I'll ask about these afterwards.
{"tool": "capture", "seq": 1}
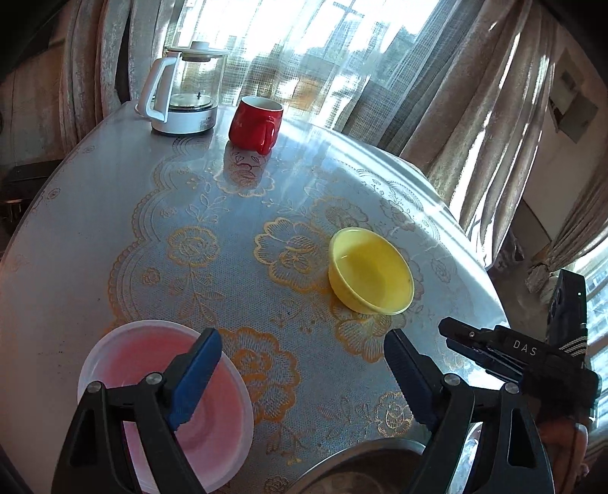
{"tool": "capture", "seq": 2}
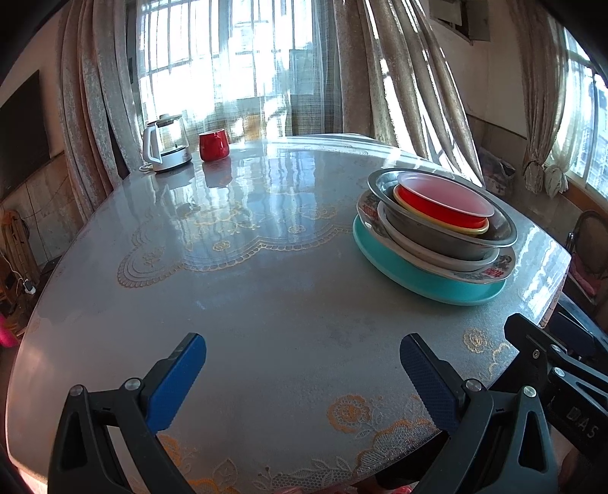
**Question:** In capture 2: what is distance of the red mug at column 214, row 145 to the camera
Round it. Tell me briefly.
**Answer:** Maybe 0.56 m.

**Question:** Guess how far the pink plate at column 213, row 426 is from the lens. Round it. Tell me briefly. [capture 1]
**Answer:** The depth is 0.13 m.

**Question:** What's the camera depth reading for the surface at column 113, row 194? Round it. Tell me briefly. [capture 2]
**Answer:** Roughly 0.49 m from the viewpoint.

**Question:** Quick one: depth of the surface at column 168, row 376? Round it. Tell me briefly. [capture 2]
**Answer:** It's roughly 0.07 m from the lens.

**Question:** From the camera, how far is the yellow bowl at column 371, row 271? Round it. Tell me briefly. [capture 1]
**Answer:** Looks like 0.29 m.

